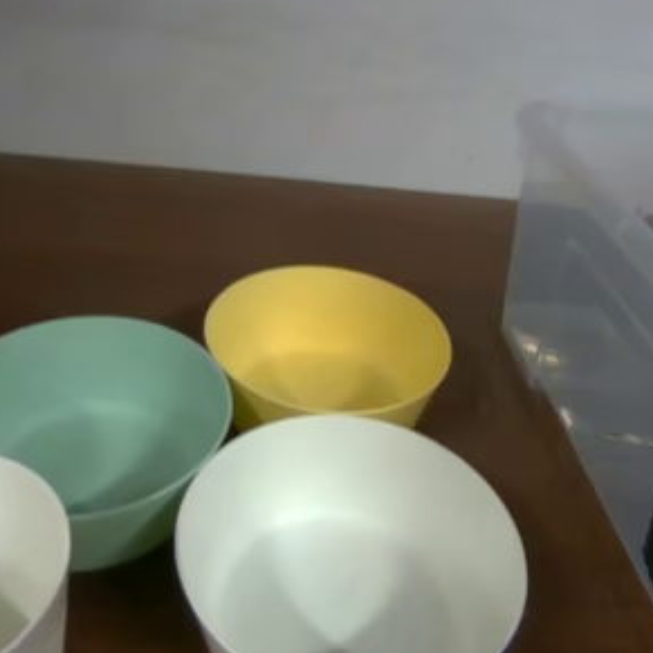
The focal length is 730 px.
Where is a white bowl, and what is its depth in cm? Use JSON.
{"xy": [353, 555], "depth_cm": 28.8}
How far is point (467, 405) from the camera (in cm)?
39.0
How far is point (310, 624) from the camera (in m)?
0.264
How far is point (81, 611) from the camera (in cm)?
26.7
